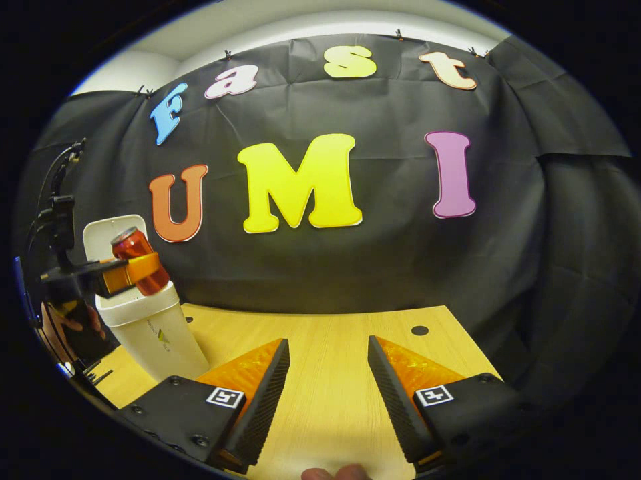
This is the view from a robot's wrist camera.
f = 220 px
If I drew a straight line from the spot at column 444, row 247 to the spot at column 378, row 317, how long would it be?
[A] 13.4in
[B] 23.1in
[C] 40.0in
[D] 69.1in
A
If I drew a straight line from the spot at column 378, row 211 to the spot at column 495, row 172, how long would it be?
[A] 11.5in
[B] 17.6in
B
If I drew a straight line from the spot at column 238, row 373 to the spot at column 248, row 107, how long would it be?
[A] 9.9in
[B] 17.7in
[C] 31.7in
C
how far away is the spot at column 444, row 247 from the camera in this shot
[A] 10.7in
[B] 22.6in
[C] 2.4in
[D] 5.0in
B
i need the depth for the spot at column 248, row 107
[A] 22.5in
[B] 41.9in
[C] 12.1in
A
